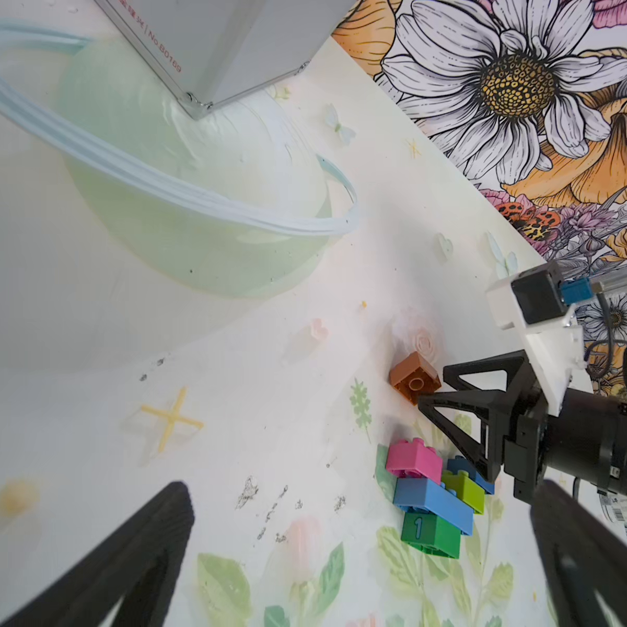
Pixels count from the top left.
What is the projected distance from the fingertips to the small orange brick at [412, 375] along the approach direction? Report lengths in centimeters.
The small orange brick at [412, 375]: 19.1 cm.
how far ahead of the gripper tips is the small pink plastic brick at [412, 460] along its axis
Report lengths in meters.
The small pink plastic brick at [412, 460] is 0.127 m ahead.
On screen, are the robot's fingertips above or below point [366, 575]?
The robot's fingertips appear above point [366, 575] in the image.
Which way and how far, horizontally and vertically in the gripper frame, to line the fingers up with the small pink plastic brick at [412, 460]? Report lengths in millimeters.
Aligning the claw with the small pink plastic brick at [412, 460] in gripper coordinates takes 37 mm right and 134 mm down.
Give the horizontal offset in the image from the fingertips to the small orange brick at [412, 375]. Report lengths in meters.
Close to 0.043 m right.
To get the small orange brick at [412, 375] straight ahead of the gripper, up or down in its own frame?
For pointing at the small orange brick at [412, 375], the required vertical shift in the gripper frame is down.
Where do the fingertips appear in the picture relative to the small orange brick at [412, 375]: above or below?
In the picture, the fingertips are below the small orange brick at [412, 375].
